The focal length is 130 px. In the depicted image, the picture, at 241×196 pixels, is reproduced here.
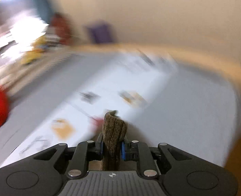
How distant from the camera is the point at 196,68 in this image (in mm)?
444

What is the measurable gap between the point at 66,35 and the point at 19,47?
1126 mm

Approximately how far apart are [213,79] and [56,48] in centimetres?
150.4

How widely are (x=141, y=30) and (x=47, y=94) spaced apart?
87.7cm

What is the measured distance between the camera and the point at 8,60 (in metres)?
1.432

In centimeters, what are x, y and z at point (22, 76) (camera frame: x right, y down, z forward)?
(-101.4, -24.3, 103.8)

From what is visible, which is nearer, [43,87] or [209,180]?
[209,180]

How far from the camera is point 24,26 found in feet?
4.661

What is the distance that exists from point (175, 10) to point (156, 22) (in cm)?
19.6

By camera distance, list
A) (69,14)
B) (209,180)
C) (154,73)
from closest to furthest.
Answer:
(209,180) < (154,73) < (69,14)

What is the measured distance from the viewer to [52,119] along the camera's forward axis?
460mm

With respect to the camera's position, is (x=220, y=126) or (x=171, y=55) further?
(x=171, y=55)

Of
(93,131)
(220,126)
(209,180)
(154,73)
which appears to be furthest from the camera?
(154,73)

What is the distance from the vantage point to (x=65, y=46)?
49.14 inches

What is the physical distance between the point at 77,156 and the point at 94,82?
1.784 ft

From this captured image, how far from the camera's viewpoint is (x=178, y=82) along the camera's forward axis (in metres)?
0.416

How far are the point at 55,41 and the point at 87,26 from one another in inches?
16.89

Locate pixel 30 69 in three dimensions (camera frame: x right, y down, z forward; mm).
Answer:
(-934, -314, 1079)

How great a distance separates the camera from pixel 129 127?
0.333 metres

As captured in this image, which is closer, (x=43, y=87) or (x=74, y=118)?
(x=74, y=118)

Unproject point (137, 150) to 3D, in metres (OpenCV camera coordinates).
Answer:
(0.013, 0.038, 0.086)

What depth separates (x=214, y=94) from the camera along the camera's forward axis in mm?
322

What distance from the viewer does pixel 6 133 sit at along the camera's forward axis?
1.588ft
